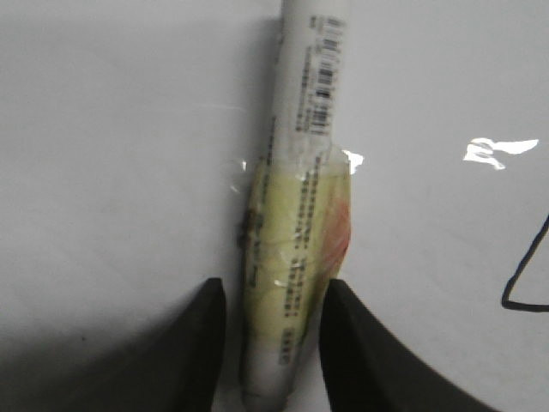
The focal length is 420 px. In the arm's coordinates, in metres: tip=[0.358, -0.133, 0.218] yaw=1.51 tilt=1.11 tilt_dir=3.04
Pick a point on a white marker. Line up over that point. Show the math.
White marker: pixel (296, 215)
Where the gripper would land: (273, 309)
Gap right in the picture ≈ 0.002 m
Gap up in the picture ≈ 0.009 m
Picture right, in the arm's axes = (cos(yaw), sin(yaw)) = (cos(1.51), sin(1.51)) = (0.061, 0.998)
Picture up, in the arm's axes = (-sin(yaw), cos(yaw)) = (-0.998, 0.061)
Move = gap right * picture right + gap up * picture up = 0.002 * (0.061, 0.998) + 0.009 * (-0.998, 0.061) = (-0.009, 0.003) m
Target = tip + move = (0.358, -0.133) + (-0.009, 0.003) = (0.349, -0.130) m
Distance to move = sqrt((-0.009)^2 + 0.003^2) = 0.009 m
Already lined up (within 0.02 m)? 0.009 < 0.02, so yes
